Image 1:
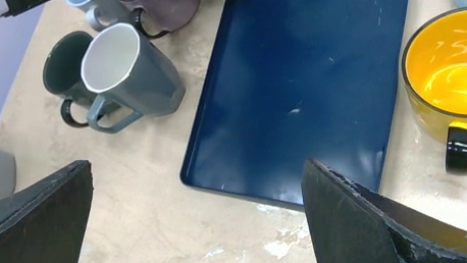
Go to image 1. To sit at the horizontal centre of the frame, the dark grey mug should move right.
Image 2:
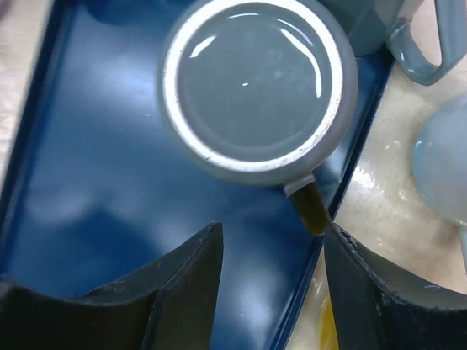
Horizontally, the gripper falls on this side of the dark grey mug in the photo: left
